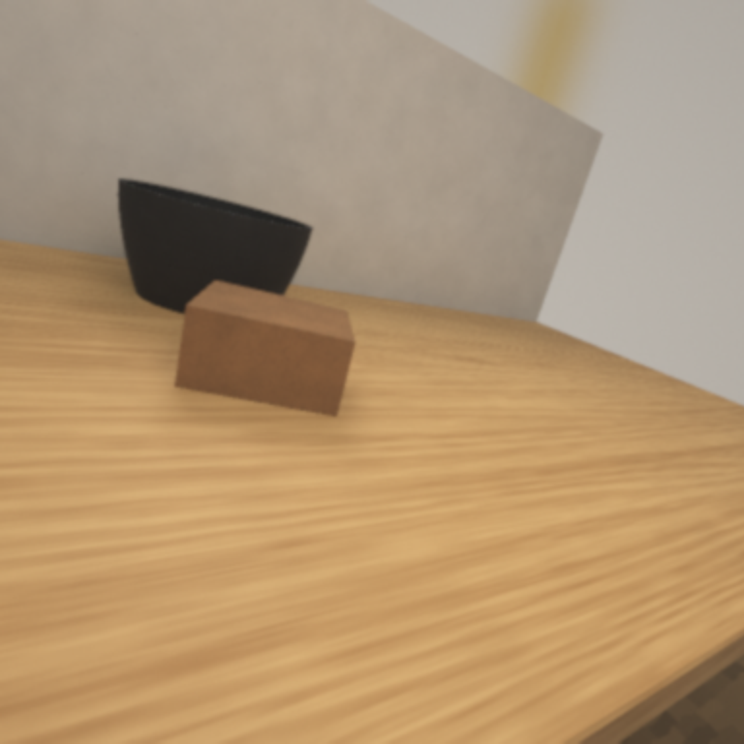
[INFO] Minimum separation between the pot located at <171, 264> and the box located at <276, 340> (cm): 8.3 centimeters
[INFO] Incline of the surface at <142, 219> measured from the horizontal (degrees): 80°
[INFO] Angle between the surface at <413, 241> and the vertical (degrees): 0°
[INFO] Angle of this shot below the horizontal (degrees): 17°
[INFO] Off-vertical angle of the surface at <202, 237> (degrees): 9°
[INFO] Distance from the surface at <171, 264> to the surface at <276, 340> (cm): 24.7 centimeters
